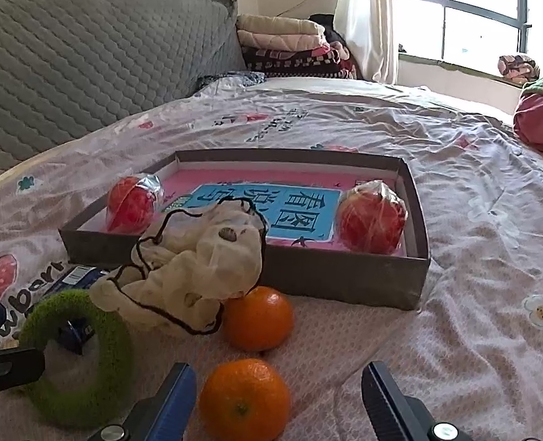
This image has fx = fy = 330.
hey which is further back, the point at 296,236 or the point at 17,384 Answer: point at 296,236
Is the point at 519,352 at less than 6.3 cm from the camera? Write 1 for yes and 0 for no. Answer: 0
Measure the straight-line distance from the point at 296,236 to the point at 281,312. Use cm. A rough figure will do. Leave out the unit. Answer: 10
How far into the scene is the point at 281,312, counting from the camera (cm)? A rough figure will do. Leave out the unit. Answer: 16
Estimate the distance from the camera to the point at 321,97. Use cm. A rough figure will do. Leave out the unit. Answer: 88
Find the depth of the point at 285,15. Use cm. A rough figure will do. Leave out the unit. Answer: 241
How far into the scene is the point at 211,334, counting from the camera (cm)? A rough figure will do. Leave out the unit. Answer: 17
